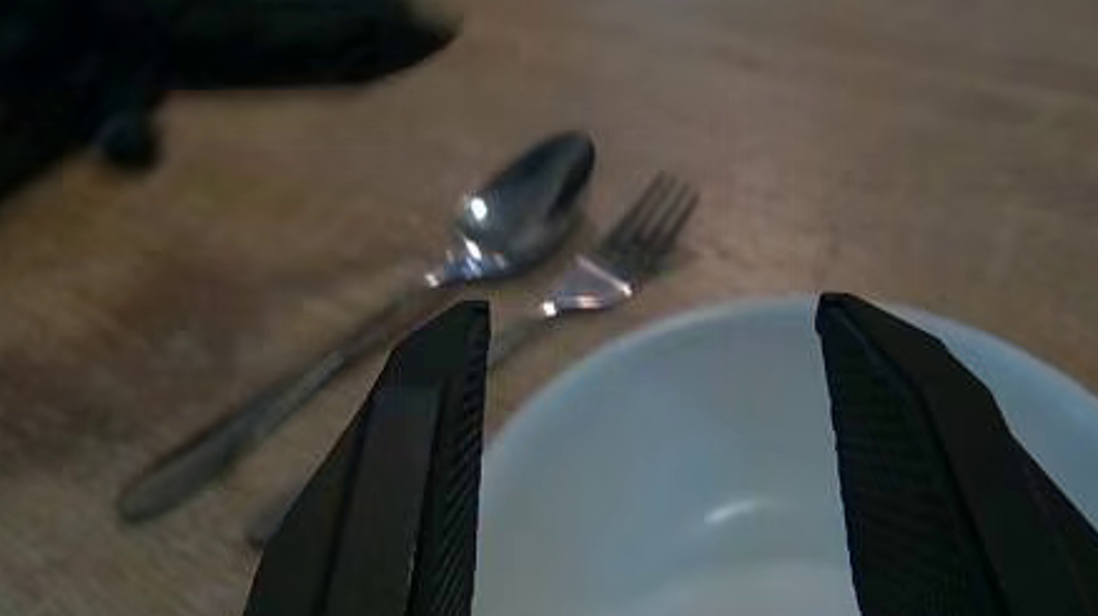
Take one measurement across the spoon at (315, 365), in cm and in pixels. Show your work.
True size ≈ 17.6 cm
Edges: (118, 509), (593, 162)
Size in the image = √((593 - 118)² + (509 - 162)²) = 588 px
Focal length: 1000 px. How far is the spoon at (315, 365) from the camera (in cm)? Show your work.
Depth = focal length × true size / size in the image = 1000 × 17.6 / 588 = 29.9 cm
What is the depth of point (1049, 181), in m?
0.303
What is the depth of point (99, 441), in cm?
28.9
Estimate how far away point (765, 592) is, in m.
0.212
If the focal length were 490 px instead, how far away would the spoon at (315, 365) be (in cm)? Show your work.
Depth = focal length × true size / size in the image = 490 × 17.6 / 588 = 14.7 cm
